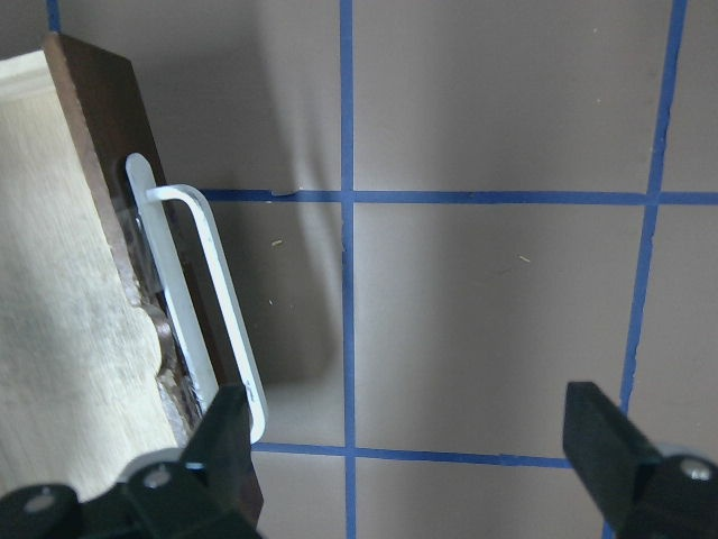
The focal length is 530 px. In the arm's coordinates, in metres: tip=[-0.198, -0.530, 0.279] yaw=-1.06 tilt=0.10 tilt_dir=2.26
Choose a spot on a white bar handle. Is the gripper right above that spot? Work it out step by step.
White bar handle: at (138, 167)
Going straight down, the gripper lands at: (423, 238)
Error right in the image: about -0.152 m
Error up in the image: about 0.066 m
Image right, in the arm's axes = (cos(yaw), sin(yaw)) = (cos(-1.06), sin(-1.06)) = (0.489, -0.872)
Image up, in the arm's axes = (-sin(yaw), cos(yaw)) = (0.872, 0.489)
Move = error right * image right + error up * image up = -0.152 * (0.489, -0.872) + 0.066 * (0.872, 0.489) = (-0.017, 0.165) m
Goal = tip + move = (-0.198, -0.530) + (-0.017, 0.165) = (-0.215, -0.365) m
Length of the move = sqrt((-0.017)^2 + 0.165^2) = 0.166 m
Lined up (within 0.02 m)? 0.166 >= 0.02, so no
